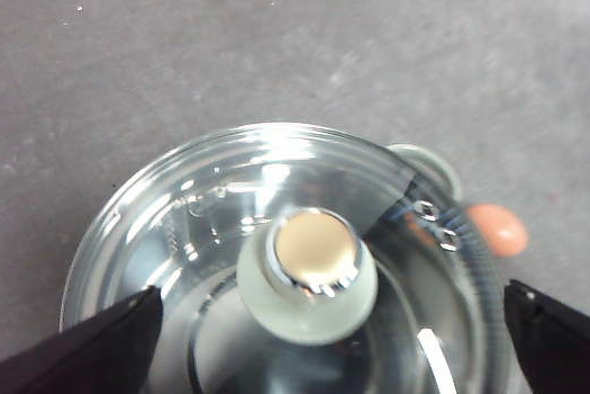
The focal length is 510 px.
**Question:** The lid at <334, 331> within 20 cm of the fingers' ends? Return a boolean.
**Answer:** True

